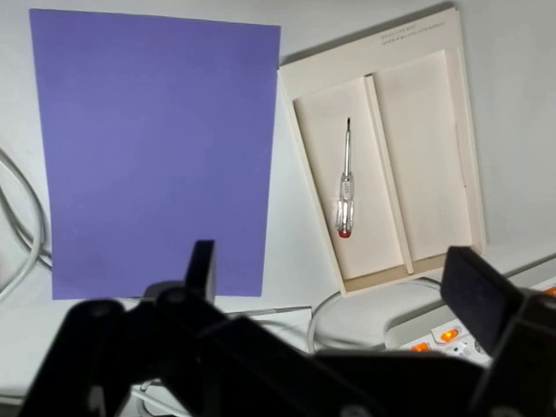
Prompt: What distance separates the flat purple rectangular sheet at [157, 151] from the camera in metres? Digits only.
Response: 0.479

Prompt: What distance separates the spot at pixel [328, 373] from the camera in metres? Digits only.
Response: 0.079

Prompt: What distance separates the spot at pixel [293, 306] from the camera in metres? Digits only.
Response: 0.562

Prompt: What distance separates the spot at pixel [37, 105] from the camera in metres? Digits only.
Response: 0.452

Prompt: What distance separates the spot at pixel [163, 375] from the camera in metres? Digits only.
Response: 0.115

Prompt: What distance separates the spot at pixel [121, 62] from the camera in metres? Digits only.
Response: 0.445

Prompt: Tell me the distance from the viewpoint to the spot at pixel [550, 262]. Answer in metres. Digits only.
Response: 0.563

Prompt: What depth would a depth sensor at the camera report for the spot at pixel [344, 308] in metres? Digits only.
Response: 0.564

